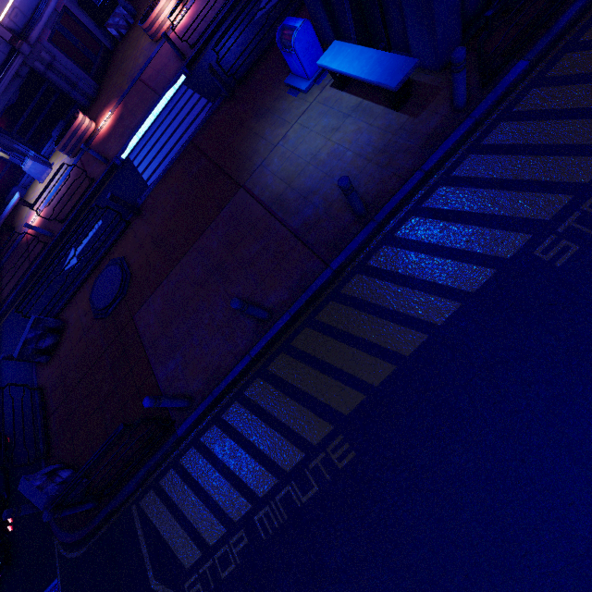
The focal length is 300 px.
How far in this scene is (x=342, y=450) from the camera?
197 inches

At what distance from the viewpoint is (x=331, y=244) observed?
20.0 ft

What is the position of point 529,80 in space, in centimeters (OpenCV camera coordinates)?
(419, -388, 531)

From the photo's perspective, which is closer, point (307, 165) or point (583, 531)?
point (583, 531)

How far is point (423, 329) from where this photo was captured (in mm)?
4938

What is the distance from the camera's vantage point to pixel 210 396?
647 cm

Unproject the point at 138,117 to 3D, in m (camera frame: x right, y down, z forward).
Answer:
(-6.97, -7.91, 13.09)

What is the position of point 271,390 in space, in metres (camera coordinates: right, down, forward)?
(-0.50, 1.92, 5.99)

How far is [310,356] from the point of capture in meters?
5.80

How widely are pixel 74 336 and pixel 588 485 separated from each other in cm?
1291

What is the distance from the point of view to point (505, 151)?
16.9 feet

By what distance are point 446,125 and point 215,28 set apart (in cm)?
1174

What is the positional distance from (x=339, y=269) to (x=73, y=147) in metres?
17.0

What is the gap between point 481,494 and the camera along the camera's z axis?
3.97m

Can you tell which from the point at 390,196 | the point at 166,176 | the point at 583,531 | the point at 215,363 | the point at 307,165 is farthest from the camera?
the point at 166,176

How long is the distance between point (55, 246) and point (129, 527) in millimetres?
12687

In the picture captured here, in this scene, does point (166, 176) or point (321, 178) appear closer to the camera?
point (321, 178)

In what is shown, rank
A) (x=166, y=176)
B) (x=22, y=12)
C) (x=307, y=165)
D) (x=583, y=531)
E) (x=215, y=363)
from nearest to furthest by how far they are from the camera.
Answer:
(x=583, y=531)
(x=215, y=363)
(x=307, y=165)
(x=166, y=176)
(x=22, y=12)

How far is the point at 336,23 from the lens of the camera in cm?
743

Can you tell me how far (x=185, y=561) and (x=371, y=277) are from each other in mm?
6631

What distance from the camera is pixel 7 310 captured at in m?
14.3

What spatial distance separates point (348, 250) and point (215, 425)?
467 centimetres

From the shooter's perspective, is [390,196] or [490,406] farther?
[390,196]
